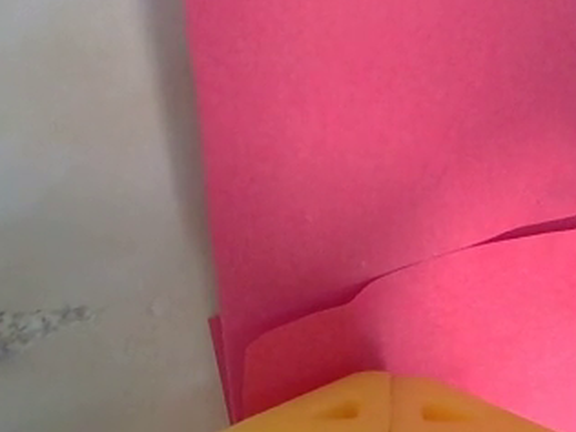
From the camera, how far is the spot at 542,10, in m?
0.090 m

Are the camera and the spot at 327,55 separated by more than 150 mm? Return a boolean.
False

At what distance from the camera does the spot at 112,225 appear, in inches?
3.2 in

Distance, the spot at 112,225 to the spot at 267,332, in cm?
2.3 cm

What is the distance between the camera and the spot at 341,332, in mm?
93 mm

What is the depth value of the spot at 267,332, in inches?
3.6 in

